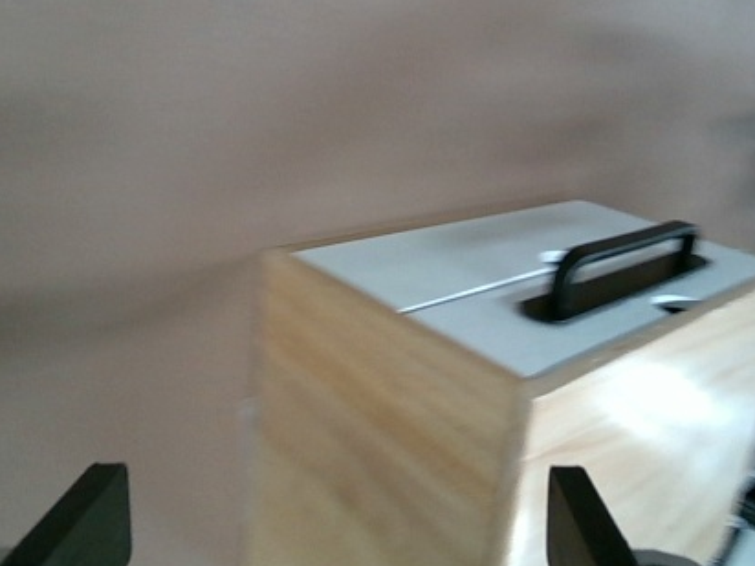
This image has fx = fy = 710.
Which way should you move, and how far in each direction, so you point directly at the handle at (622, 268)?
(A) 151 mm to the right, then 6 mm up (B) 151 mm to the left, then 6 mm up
A
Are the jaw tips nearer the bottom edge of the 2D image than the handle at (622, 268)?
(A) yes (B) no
A
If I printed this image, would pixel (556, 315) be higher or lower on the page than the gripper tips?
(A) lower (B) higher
B
